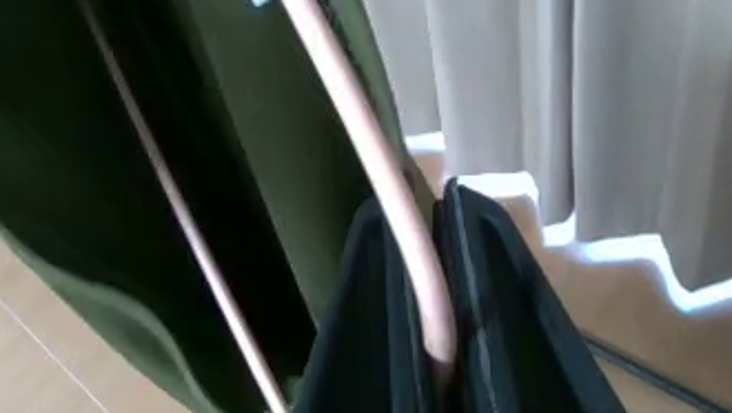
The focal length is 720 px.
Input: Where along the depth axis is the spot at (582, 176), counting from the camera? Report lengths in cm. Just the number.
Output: 105.9
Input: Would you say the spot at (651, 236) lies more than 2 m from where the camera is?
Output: no
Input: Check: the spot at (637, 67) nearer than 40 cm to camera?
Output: no
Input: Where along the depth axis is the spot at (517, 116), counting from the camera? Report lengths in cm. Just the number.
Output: 108.3
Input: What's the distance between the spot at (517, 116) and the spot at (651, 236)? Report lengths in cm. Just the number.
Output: 29.9
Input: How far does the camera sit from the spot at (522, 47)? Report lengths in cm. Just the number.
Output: 96.7
